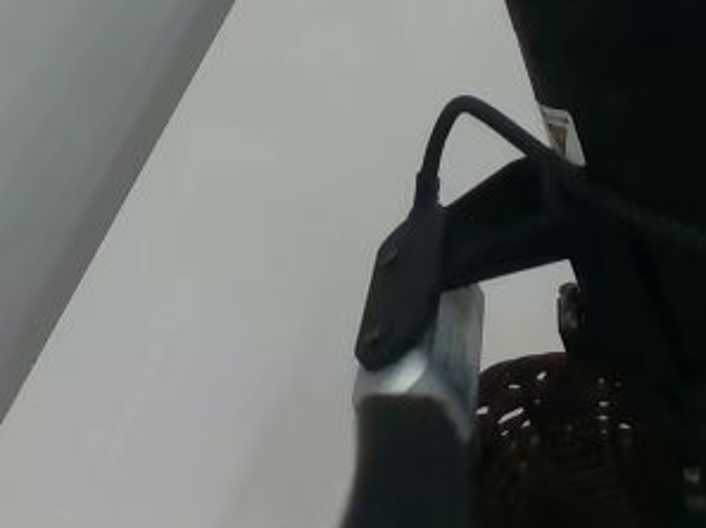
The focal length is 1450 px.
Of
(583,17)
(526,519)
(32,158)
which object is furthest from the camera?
(32,158)

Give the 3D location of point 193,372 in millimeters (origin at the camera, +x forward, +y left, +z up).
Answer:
(707, 77, -53)

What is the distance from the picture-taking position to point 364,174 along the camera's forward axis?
73.8 cm

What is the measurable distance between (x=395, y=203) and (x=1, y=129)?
0.729 ft

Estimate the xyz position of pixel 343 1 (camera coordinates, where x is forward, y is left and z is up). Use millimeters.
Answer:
(819, 5, 149)

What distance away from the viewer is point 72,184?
83.1 centimetres

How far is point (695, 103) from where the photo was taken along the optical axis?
35.8 centimetres

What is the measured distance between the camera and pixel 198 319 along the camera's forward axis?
724 mm

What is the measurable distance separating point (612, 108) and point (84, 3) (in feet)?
1.67

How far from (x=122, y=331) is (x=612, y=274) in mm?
392

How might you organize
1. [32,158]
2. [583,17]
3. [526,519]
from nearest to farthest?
[583,17] → [526,519] → [32,158]

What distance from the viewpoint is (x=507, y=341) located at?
65.5 centimetres

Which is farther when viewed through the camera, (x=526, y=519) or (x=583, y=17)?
(x=526, y=519)

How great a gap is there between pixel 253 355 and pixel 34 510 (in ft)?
0.42

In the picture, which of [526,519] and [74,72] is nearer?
[526,519]

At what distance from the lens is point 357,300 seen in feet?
2.28

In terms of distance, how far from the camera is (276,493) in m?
0.65

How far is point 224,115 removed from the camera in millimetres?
804

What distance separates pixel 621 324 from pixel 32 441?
15.73 inches

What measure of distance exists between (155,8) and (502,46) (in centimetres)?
23.0

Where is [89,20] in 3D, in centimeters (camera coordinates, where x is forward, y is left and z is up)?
(81.7, 15.0, 13.9)

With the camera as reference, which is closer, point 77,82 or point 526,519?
point 526,519

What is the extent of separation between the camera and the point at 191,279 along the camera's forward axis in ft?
2.44
